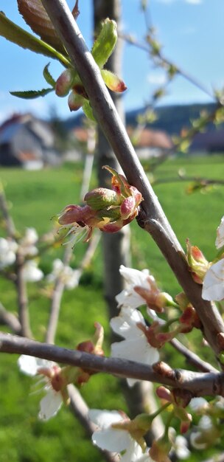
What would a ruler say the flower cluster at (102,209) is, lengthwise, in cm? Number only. 3.0
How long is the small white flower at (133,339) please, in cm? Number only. 3.1
